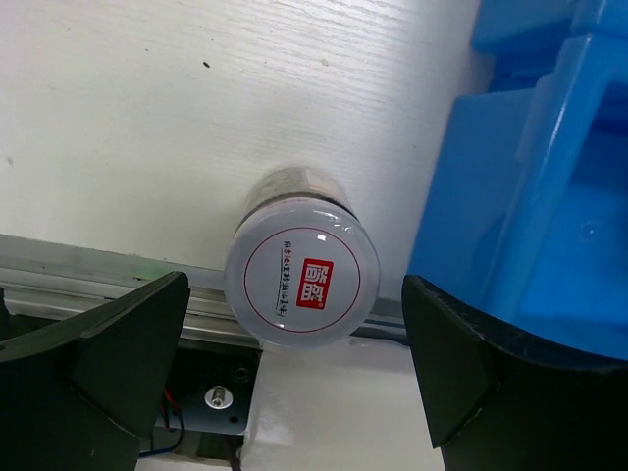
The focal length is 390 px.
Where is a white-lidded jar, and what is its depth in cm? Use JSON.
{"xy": [301, 270], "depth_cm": 14.4}
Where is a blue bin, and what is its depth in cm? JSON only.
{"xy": [522, 237], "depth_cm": 12.9}
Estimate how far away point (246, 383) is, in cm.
26.8
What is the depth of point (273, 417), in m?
0.284
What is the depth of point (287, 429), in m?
0.288
